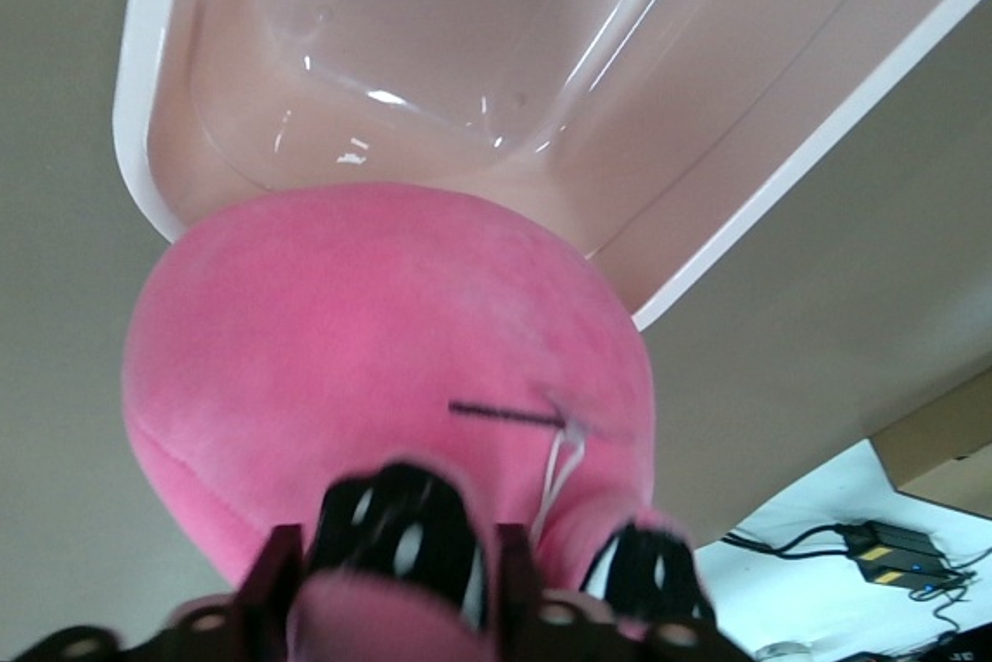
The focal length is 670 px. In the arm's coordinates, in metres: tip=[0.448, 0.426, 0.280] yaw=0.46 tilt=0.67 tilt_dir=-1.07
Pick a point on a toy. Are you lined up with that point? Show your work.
Toy: pixel (391, 370)
Where the gripper would land if lowered vertically: (401, 66)
Error right in the picture ≈ -0.002 m
Error up in the picture ≈ 0.016 m (measured in the arm's xy plane; from this camera angle, the point appears below the landing spot)
Picture right, in the arm's axes = (cos(yaw), sin(yaw)) = (cos(0.46), sin(0.46)) = (0.896, 0.444)
Picture up, in the arm's axes = (-sin(yaw), cos(yaw)) = (-0.444, 0.896)
Move = error right × picture right + error up × picture up = -0.002 × (0.896, 0.444) + 0.016 × (-0.444, 0.896) = (-0.009, 0.013) m
Target = tip + move = (0.448, 0.426) + (-0.009, 0.013) = (0.439, 0.439) m
Length of the move = √((-0.009)² + 0.013²) = 0.016 m
Lined up (within 0.02 m)? 0.016 < 0.02, so yes
